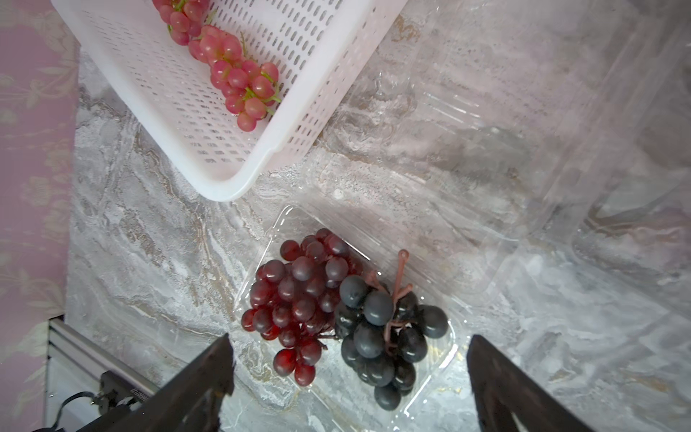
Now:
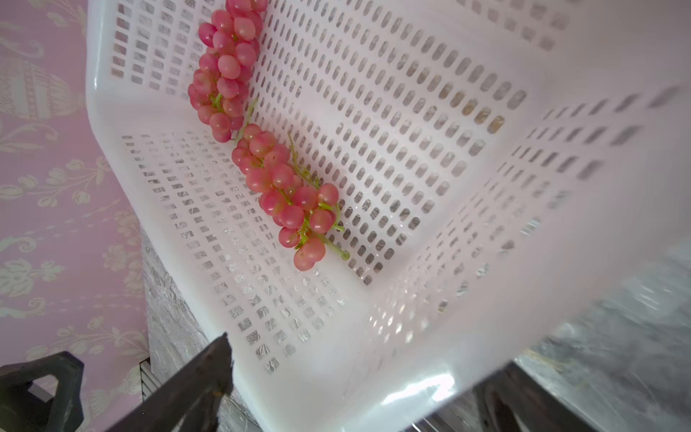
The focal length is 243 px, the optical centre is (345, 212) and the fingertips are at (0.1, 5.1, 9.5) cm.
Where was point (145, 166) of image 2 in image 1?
[108, 38]
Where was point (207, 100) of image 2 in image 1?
[170, 1]
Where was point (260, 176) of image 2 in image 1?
[213, 45]
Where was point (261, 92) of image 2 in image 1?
[220, 5]
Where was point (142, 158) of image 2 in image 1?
[104, 32]
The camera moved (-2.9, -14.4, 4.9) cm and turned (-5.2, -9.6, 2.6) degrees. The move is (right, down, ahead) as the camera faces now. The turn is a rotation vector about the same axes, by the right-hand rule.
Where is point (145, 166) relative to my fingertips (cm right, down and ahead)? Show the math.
Match in image 1: (108, 38)
Lens distortion: small, but non-square pixels can throw off triangulation
Depth: about 22.2 cm
Right of the camera: about -18.3 cm
Down from the camera: about -3.8 cm
From the fingertips = (right, down, depth) - fingertips = (-18.3, -3.8, 22.2) - (0.1, 5.1, 9.5) = (-18.4, -8.9, 12.7) cm
Between the fingers? no
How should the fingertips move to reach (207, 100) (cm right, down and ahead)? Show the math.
Match in image 1: (170, 1)
Lens distortion: small, but non-square pixels can throw off triangulation
Depth: about 24.8 cm
Right of the camera: about -14.1 cm
Down from the camera: about -10.6 cm
From the fingertips = (right, down, depth) - fingertips = (-14.1, -10.6, 24.8) - (0.1, 5.1, 9.5) = (-14.2, -15.7, 15.3) cm
Between the fingers? no
